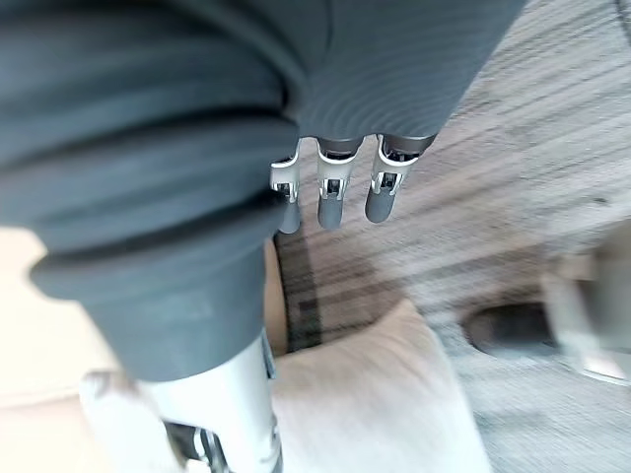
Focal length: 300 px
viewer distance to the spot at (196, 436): 66 millimeters.
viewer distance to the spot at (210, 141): 46 millimeters.
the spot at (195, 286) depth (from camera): 53 millimeters.
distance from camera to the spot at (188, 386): 61 millimeters.
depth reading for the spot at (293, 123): 63 millimeters.
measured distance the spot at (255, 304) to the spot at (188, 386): 21 millimeters.
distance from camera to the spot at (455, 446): 292 millimeters.
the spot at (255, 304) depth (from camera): 67 millimeters.
